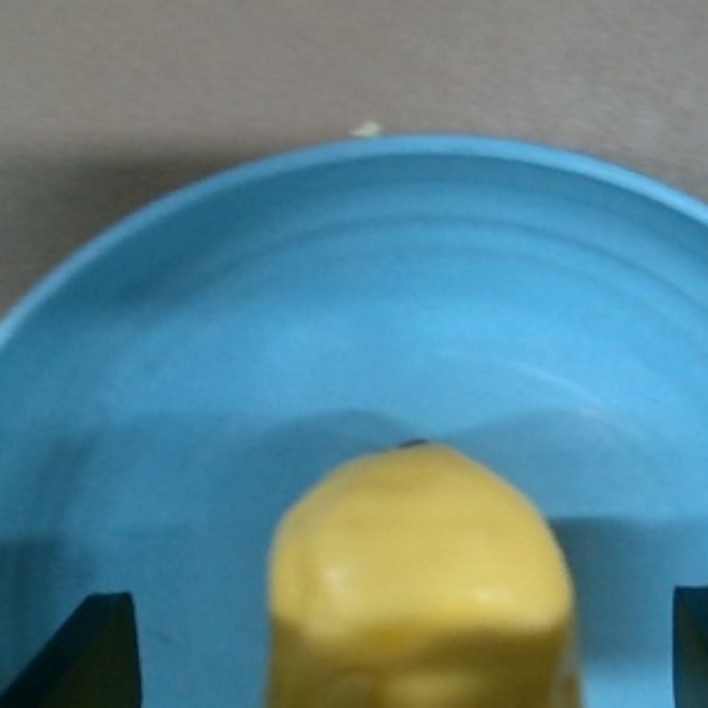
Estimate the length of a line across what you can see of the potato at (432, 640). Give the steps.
Real span ≈ 4.4 cm
Opposite edges: (269, 640), (575, 640)
Apparent span = 575 - 269 = 306 px
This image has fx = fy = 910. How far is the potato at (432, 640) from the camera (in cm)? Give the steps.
Depth = focal length × real span / apparent span = 910 × 4.4 / 306 = 13.1 cm
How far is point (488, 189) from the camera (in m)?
0.16
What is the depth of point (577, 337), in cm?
16.7
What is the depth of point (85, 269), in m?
0.15
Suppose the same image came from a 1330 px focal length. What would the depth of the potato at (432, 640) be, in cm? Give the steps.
Depth = focal length × real span / apparent span = 1330 × 4.4 / 306 = 19.1 cm
